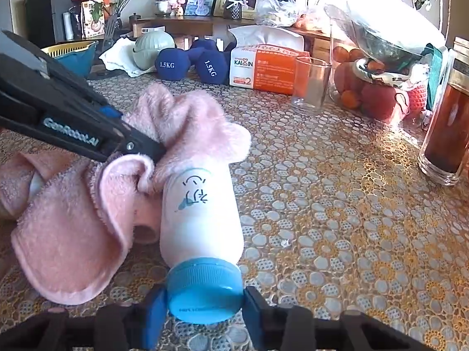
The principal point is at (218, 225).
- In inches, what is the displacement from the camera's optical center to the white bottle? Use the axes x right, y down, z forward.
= (-0.2, -0.2, 6.3)
